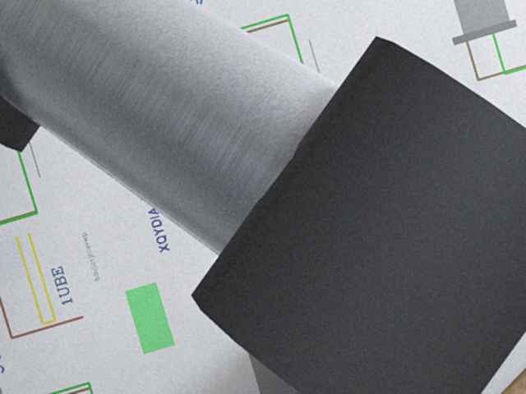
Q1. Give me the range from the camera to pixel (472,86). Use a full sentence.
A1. The distance from the camera to pixel (472,86) comes out to 0.989 metres.

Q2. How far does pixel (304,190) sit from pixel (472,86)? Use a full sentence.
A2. Measured point to point, pixel (472,86) and pixel (304,190) are 0.444 metres apart.

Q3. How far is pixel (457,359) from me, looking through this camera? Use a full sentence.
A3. The distance from the camera to pixel (457,359) comes out to 0.552 metres.

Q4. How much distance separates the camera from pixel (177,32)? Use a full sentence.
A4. The depth of pixel (177,32) is 0.655 metres.

